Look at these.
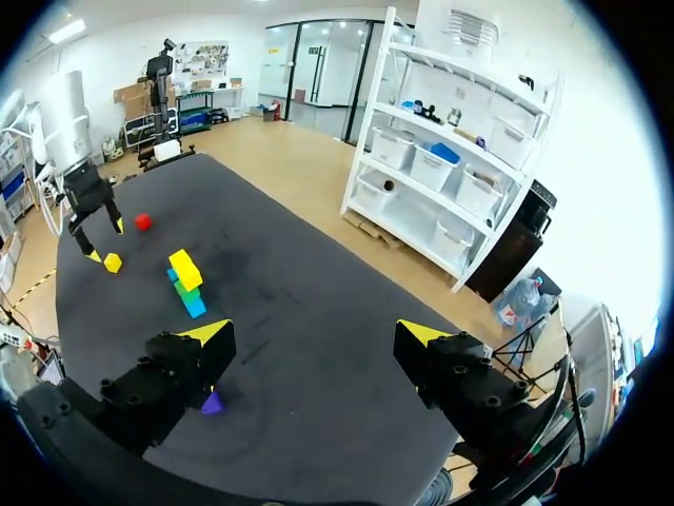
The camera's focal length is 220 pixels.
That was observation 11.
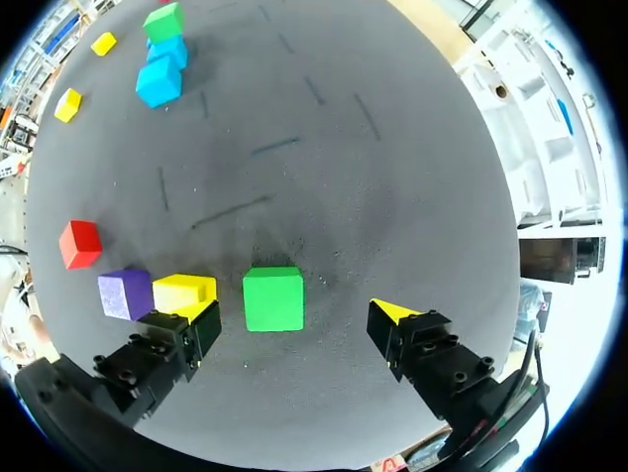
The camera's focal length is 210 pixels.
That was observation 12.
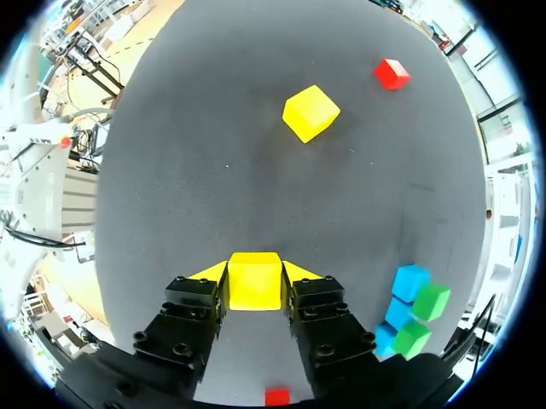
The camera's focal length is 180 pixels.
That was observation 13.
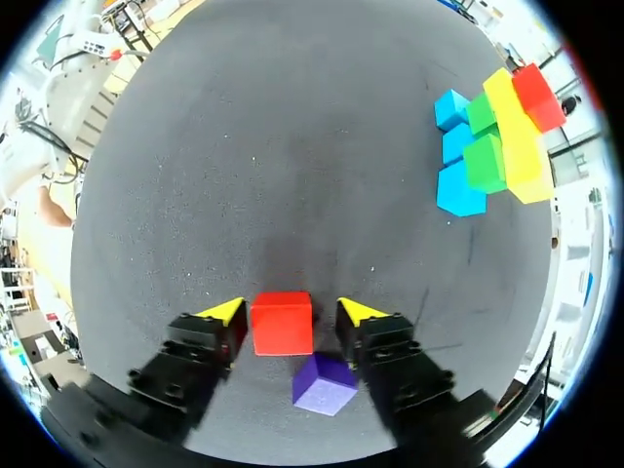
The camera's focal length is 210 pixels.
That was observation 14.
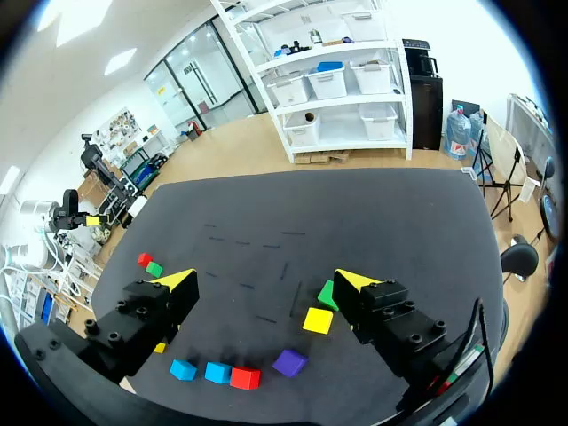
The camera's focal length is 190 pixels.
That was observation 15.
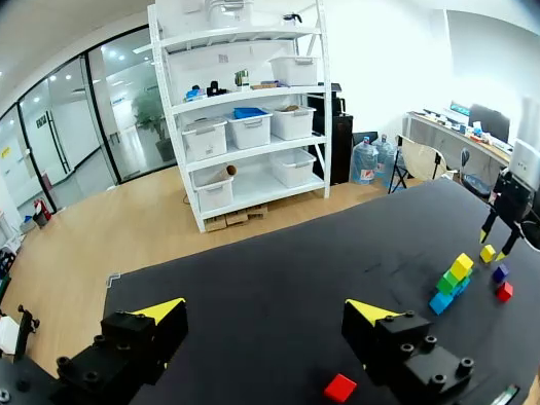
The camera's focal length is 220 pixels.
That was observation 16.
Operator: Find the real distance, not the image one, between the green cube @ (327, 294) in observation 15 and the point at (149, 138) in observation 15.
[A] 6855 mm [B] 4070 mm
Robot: B
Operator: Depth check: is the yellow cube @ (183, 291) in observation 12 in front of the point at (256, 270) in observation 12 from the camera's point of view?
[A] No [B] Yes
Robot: B
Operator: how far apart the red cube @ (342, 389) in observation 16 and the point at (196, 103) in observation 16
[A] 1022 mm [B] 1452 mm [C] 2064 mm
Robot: B
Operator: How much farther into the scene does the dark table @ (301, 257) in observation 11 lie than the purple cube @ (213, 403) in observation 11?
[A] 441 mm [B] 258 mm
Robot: B
